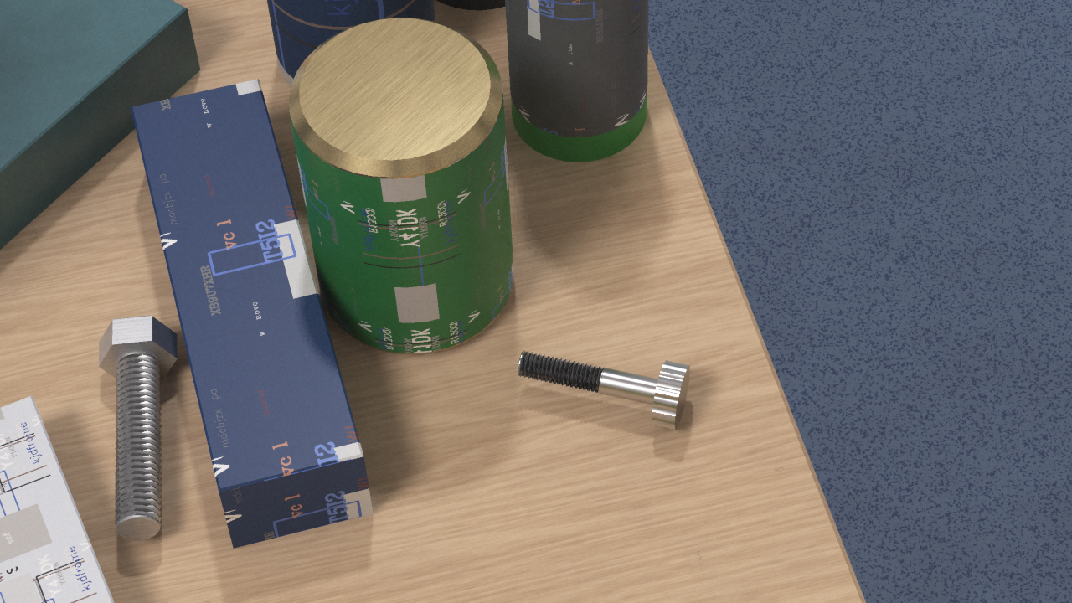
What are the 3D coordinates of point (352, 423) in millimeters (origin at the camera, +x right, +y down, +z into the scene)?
(-63, 42, 793)

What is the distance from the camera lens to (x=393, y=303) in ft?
2.716

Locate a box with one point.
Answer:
(250, 316)

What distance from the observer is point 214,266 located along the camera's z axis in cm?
83.6

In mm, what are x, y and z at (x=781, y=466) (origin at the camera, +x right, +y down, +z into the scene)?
(88, 59, 823)

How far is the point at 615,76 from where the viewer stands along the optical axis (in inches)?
34.57

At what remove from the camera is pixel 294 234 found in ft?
2.770

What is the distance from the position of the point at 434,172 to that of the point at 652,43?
4.072 feet

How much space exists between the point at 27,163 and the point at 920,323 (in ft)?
3.449

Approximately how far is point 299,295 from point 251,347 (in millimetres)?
28

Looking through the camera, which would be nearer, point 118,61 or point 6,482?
point 6,482

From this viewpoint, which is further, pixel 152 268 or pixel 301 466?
pixel 152 268

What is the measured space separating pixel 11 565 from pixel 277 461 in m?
0.096

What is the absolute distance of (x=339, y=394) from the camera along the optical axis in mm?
800

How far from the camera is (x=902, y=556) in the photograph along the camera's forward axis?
1678 mm

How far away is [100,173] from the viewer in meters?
0.916

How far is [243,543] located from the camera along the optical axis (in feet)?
2.649
